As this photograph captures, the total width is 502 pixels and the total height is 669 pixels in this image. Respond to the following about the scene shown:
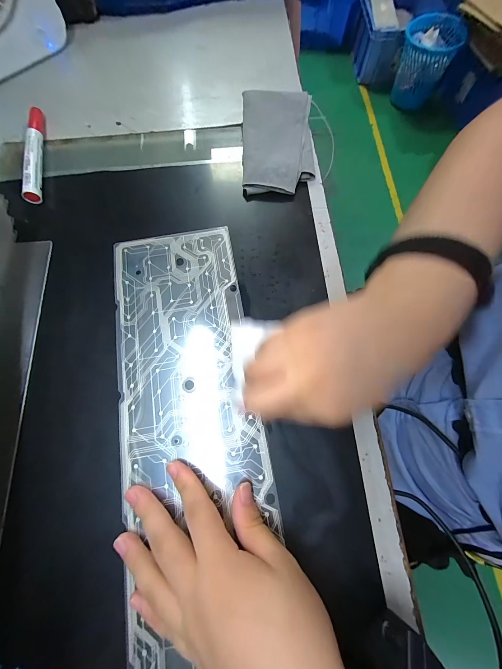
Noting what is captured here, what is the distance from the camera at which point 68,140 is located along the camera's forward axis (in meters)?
0.316

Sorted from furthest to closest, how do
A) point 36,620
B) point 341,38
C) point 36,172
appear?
point 341,38 → point 36,172 → point 36,620

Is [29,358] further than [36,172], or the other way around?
[36,172]

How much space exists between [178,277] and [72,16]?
0.485 metres

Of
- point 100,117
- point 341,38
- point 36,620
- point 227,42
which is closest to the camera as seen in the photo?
point 36,620

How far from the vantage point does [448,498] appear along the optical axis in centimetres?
30.9

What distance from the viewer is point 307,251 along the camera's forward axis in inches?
10.43

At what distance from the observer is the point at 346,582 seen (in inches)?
6.89

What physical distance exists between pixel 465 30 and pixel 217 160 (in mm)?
2235

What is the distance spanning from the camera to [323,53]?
65.95 inches

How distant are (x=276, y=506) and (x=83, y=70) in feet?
1.869

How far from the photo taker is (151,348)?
0.235 meters

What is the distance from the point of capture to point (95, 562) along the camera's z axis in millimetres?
262

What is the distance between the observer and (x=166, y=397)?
8.75 inches

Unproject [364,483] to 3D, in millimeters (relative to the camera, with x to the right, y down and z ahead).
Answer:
(90, 119, 200)

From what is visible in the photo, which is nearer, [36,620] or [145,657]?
[145,657]

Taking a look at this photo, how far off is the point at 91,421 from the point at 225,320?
0.269 m

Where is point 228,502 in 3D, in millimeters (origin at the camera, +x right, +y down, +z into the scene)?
(-18, 132, 198)

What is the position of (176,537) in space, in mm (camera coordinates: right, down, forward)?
(-51, 140, 174)

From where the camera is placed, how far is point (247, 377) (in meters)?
0.181

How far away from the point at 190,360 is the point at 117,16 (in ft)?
1.793

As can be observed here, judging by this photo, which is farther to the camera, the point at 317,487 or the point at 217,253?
the point at 217,253

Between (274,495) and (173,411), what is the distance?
0.354 ft
